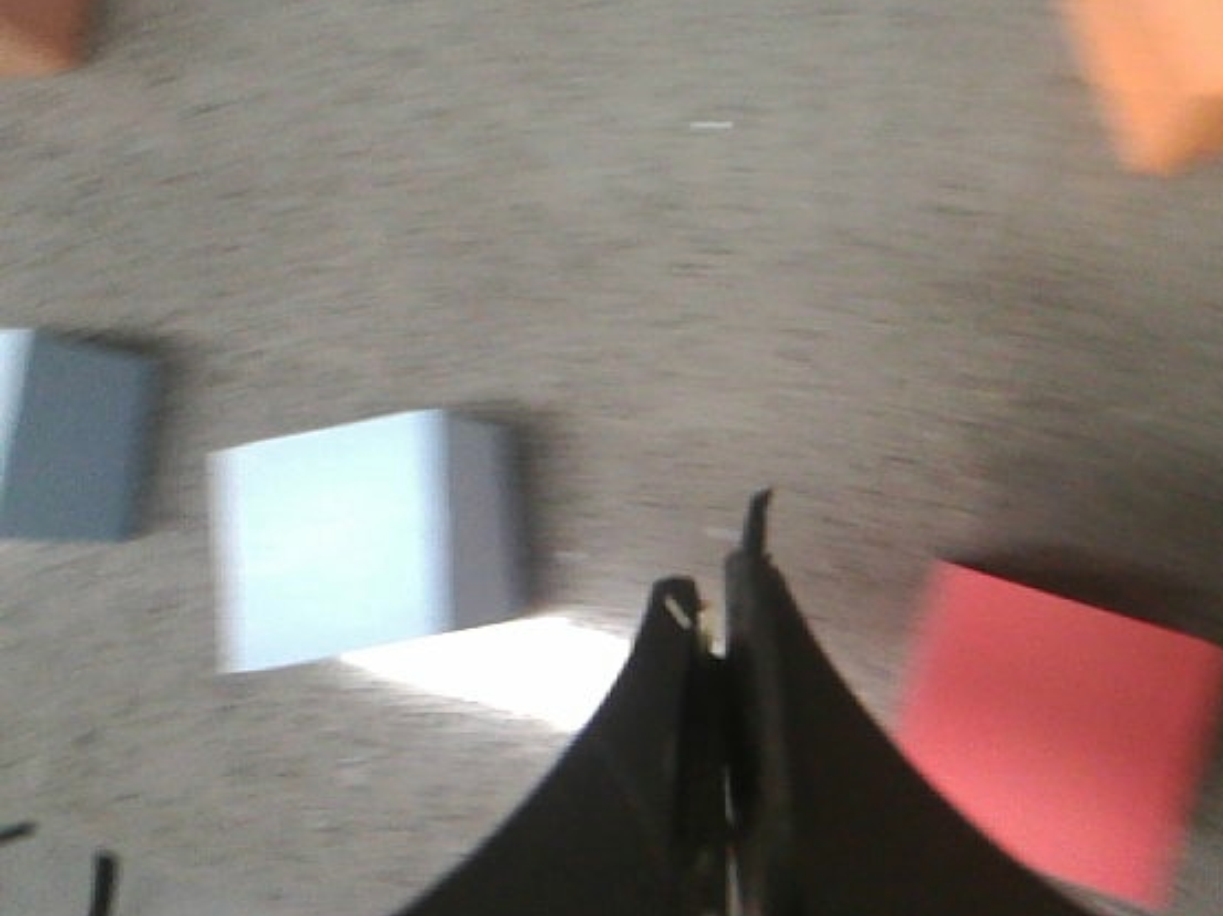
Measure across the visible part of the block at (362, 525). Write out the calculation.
Real size ≈ 5.8 cm
Edges: (342, 424), (385, 641)
Size in the image = √((385 − 342)² + (641 − 424)²) = 221 px
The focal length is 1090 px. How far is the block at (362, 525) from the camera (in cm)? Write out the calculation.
Depth = focal length × real size / size in the image = 1090 × 5.8 / 221 = 28.6 cm
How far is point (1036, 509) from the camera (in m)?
0.317
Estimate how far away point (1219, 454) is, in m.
0.312
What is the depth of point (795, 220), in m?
0.344
